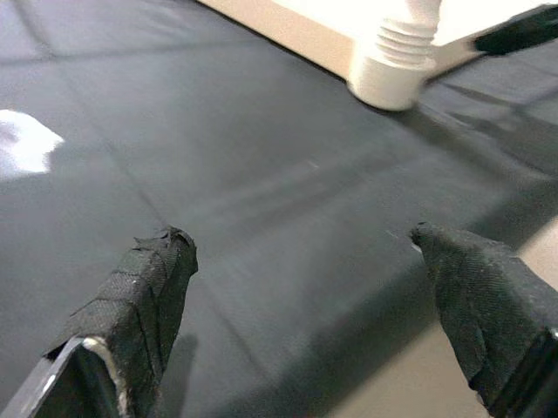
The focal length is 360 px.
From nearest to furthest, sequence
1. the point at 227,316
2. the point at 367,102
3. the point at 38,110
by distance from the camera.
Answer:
the point at 227,316 → the point at 38,110 → the point at 367,102

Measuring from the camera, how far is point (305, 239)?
0.190 m

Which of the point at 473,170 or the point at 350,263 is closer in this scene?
the point at 350,263

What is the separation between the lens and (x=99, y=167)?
0.209 metres

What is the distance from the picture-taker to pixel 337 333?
0.158 metres

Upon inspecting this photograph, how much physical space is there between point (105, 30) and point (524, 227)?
0.400 meters

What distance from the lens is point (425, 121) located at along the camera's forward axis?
0.984 feet

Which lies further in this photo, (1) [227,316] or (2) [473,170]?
(2) [473,170]

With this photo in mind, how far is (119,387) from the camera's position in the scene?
6.4 centimetres

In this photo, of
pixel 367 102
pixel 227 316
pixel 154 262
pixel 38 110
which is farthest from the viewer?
pixel 367 102

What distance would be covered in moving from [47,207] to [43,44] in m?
0.208

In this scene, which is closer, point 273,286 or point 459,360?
point 459,360

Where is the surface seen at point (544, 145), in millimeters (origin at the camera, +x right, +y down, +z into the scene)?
(221, -52, 291)

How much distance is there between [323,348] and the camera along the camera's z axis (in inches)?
6.03

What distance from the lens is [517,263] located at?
7.4 cm

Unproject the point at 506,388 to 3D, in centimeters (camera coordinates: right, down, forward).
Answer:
(4.4, 3.5, 6.7)

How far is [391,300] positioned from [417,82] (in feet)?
0.622

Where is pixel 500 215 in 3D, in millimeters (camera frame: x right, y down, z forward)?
(141, 5, 224)

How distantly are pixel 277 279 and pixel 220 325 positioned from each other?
0.114ft

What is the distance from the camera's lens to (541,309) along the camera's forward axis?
62 mm

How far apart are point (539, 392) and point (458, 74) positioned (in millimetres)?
395

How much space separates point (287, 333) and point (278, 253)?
42 mm

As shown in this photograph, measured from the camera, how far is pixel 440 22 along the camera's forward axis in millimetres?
260
